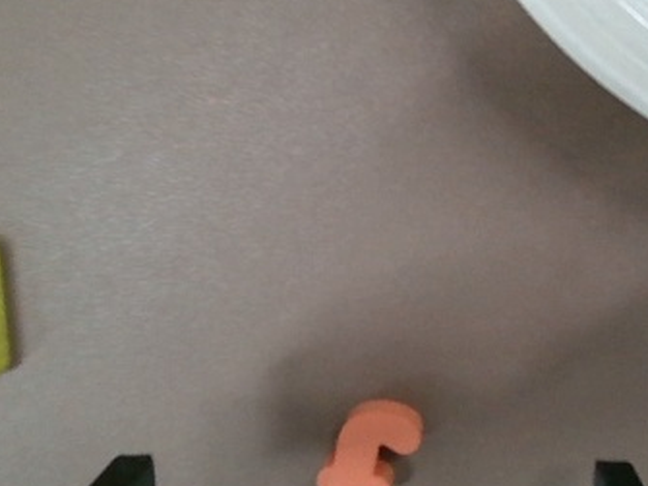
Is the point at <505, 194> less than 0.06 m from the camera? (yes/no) No.
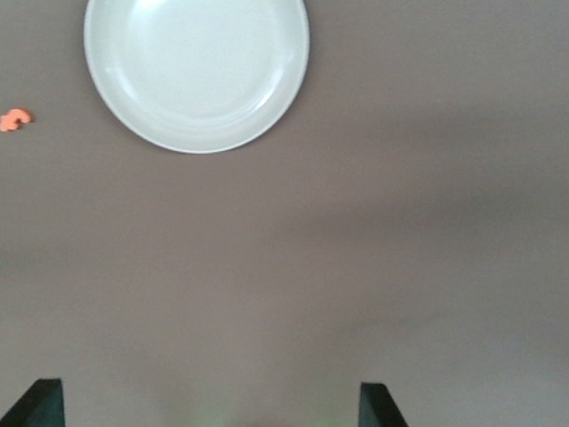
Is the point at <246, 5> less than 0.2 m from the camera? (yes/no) No.
